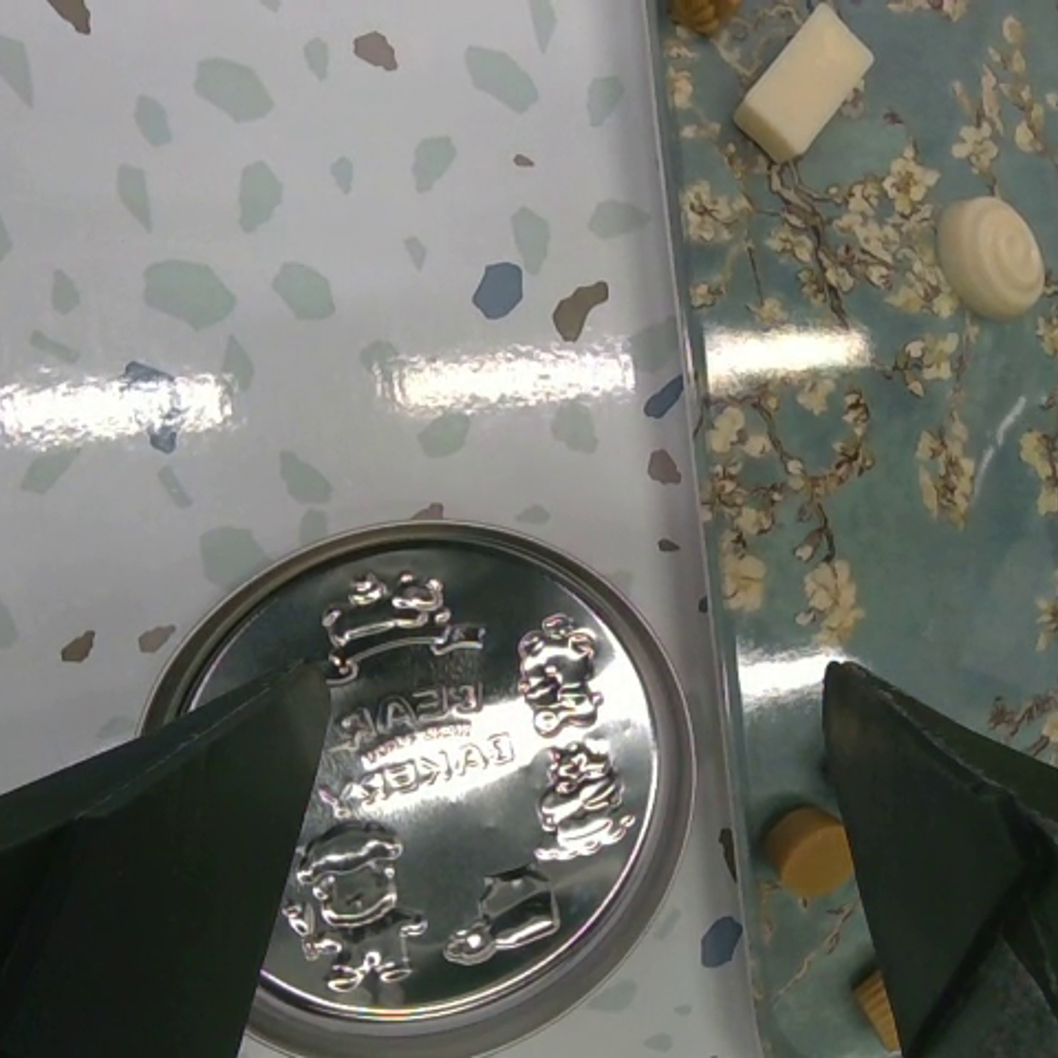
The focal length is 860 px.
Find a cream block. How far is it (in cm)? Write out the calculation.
Position in the image: (827, 60)
Opposite edges: (773, 60), (836, 111)
Span in pixels = √((836 - 773)² + (111 - 60)²) = 81 px
True span ≈ 2.1 cm
Depth = focal length × true span / span in pixels = 860 × 2.1 / 81 = 22.3 cm
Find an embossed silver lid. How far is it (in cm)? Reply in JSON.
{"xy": [494, 836], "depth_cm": 23.0}
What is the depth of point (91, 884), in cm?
8.0
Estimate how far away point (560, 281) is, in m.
0.229
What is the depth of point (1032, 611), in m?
0.270
